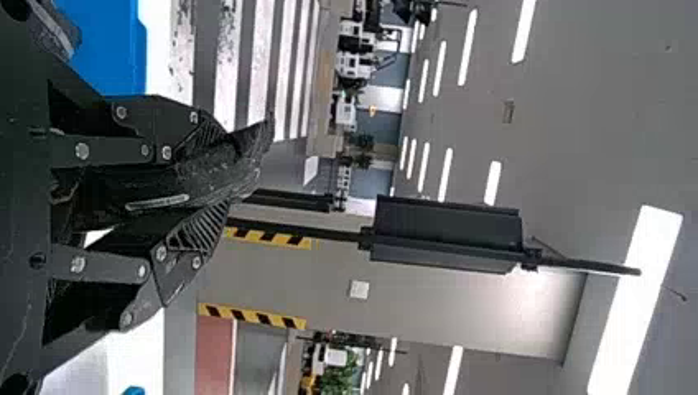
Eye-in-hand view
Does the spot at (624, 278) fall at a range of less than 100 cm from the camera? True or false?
false
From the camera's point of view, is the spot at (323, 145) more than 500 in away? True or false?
false
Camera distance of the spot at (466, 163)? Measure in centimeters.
I'd say 538.3 cm.
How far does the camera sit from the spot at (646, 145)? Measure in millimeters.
That's 2046 mm.
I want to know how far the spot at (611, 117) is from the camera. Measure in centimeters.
Its depth is about 237.4 cm.
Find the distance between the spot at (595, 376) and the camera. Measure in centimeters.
216.0 cm from the camera.
